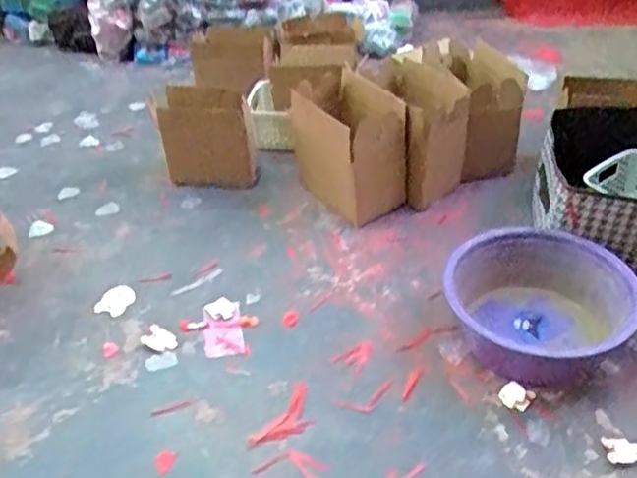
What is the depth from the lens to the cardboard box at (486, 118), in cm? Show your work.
Opposite edges: (445, 38), (491, 178)
Actual size parallel to the image plane ~ 32.2 cm
Size in pixels = sqrt((491 - 445)**2 + (178 - 38)**2) = 147 px
Focal length ~ 670 px
Depth = focal length * actual size / size in pixels = 670 * 32.2 / 147 = 146.8 cm
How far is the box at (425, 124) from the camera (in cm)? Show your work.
Opposite edges: (388, 57), (439, 199)
Actual size parallel to the image plane ~ 32.0 cm
Size in pixels = sqrt((439 - 388)**2 + (199 - 57)**2) = 151 px
Depth = focal length * actual size / size in pixels = 670 * 32.0 / 151 = 142.0 cm
